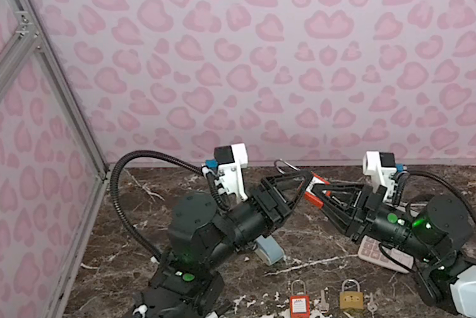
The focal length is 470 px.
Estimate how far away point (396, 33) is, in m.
0.99
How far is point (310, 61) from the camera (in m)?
1.05
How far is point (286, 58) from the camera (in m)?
1.04
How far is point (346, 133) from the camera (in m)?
1.20
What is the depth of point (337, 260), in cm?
104.3
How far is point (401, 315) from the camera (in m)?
0.96
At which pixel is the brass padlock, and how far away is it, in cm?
(355, 300), 96.7 cm
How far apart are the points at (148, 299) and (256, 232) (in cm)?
17.7
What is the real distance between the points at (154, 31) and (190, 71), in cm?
11.3
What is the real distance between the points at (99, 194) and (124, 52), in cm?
38.8
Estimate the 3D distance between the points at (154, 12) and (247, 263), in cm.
55.4
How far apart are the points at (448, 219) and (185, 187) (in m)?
0.74
